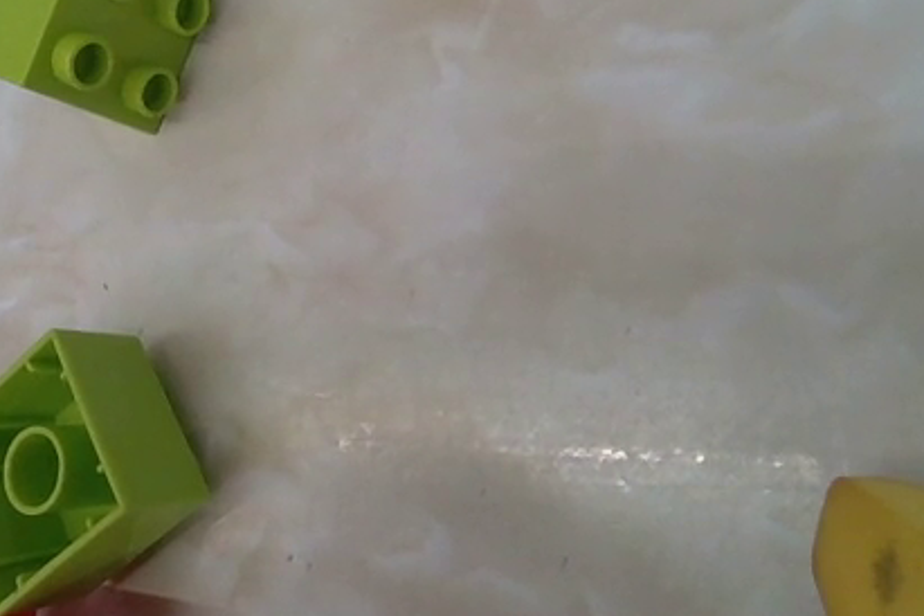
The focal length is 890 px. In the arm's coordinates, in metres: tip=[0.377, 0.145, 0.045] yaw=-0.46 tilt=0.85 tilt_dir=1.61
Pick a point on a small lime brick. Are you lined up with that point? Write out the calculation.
Small lime brick: at (70, 462)
Going straight down, the gripper lands at: (519, 501)
Error right in the image ≈ -0.063 m
Error up in the image ≈ 0.006 m
Image right, in the arm's axes = (cos(yaw), sin(yaw)) = (cos(-0.46), sin(-0.46)) = (0.896, -0.444)
Image up, in the arm's axes = (-sin(yaw), cos(yaw)) = (0.444, 0.896)
Move = error right × image right + error up × image up = -0.063 × (0.896, -0.444) + 0.006 × (0.444, 0.896) = (-0.054, 0.033) m
Goal = tip + move = (0.377, 0.145) + (-0.054, 0.033) = (0.323, 0.178) m
Length of the move = √((-0.054)² + 0.033²) = 0.063 m
Lined up (within 0.02 m)? 0.063 ≥ 0.02, so no
